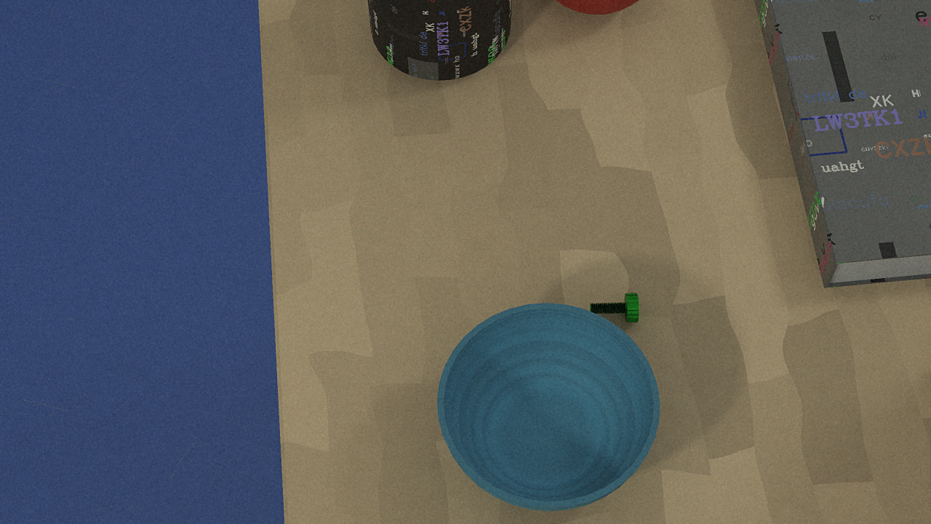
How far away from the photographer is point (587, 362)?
0.725 metres

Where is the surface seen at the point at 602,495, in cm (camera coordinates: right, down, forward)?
(6.0, 10.2, 66.6)

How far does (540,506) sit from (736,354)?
141mm

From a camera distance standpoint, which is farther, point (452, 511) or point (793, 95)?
point (793, 95)

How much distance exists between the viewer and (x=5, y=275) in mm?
1508

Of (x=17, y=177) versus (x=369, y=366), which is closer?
(x=369, y=366)

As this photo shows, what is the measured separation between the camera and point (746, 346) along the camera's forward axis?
746 millimetres

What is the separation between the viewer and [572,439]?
718mm

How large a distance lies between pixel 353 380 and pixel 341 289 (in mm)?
51

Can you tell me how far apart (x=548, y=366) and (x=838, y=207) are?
165 millimetres

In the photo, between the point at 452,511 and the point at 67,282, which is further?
the point at 67,282

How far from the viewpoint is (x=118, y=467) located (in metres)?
1.408

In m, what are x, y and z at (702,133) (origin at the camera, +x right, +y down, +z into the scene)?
(0.125, -0.068, 0.807)

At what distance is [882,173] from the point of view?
76.3cm

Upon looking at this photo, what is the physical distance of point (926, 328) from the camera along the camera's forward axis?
0.749 m

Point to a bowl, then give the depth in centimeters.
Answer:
[548, 406], 72.7 centimeters

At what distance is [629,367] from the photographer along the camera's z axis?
0.708 metres

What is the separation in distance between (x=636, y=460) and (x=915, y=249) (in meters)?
0.184
